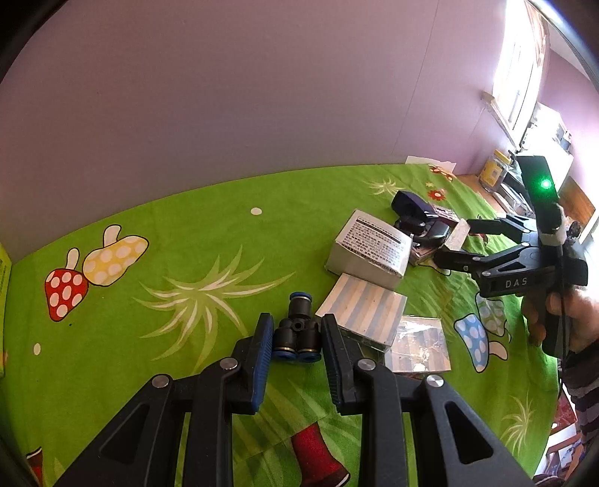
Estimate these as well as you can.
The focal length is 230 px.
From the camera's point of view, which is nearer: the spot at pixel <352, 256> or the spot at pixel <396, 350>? The spot at pixel <396, 350> is closer.
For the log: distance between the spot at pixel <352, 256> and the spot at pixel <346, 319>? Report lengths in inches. It comes to 1.6 inches.
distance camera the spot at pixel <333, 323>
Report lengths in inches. The camera is 4.2 inches from the spot at pixel <333, 323>.
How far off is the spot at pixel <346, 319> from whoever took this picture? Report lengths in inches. Roughly 5.2 inches from the viewpoint.
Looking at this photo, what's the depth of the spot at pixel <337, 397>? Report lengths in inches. Around 2.7 inches.
